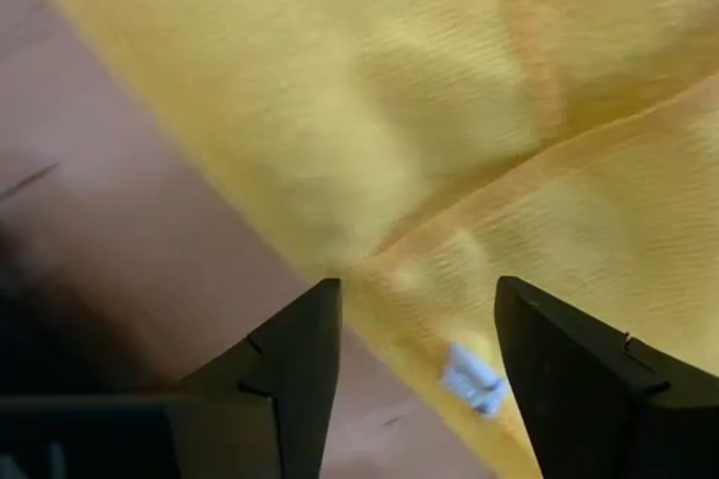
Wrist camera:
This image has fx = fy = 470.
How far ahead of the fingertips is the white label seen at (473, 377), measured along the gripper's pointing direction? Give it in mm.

14 millimetres

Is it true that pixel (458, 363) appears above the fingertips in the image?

no

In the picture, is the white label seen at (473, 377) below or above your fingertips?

below

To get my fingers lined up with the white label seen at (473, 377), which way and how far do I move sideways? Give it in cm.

1.9 centimetres right

